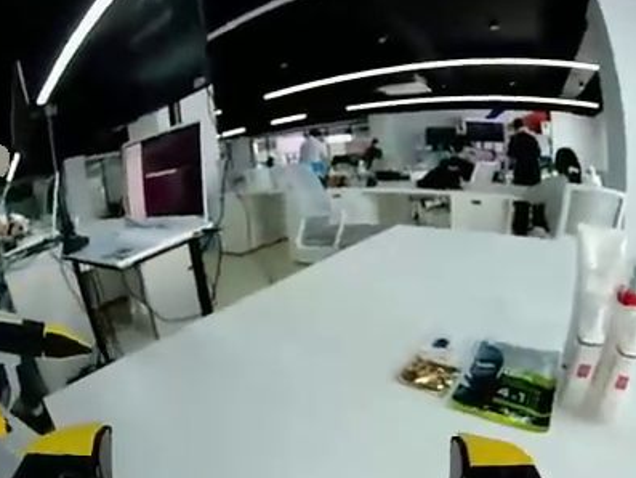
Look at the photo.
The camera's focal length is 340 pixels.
(1) How far would I have to move to get from the monitor at pixel (170, 175) to the dark flat sachet at pixel (499, 377) in a straight line? Roughly is fine.
Solution: It comes to 0.76 metres.
(2) Please tell me the depth of the gold packet at pixel (431, 368) as seen from the camera. Roughly is fine.
Solution: It's roughly 0.37 metres from the lens.
(3) Compare the depth of the dark flat sachet at pixel (499, 377) and the spot at pixel (452, 433). Which is farther?
Solution: The dark flat sachet at pixel (499, 377) is more distant.
